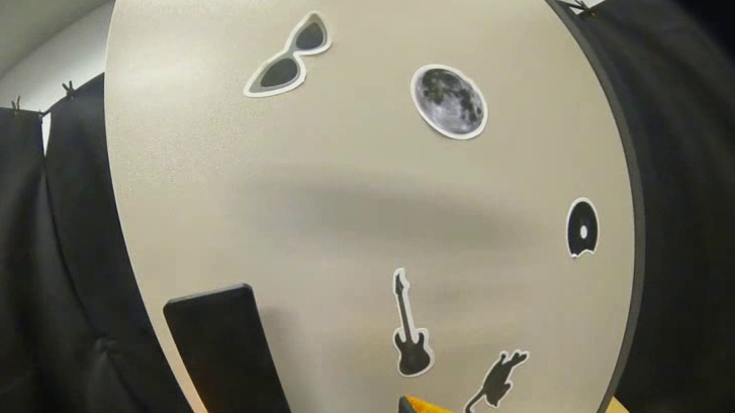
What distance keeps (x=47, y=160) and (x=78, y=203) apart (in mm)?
275

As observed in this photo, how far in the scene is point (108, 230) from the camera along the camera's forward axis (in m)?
0.670

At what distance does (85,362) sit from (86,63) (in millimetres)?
1164

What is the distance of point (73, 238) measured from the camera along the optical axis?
659 millimetres

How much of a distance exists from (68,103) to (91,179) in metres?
0.406

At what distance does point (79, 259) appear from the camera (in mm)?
654

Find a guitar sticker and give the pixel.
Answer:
(409, 327)

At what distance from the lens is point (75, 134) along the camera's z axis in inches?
27.59

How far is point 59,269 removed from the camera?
0.630m

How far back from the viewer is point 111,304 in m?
0.651

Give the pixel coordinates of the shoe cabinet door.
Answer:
[356,195]

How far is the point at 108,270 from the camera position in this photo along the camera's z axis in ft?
2.167

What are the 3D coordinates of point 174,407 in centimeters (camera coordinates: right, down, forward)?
(-52.5, 62.2, 63.4)

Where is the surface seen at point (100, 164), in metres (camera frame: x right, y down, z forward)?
(-0.710, -0.180, 0.691)

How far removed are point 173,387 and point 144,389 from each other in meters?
0.111

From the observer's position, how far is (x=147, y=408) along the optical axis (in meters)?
0.617
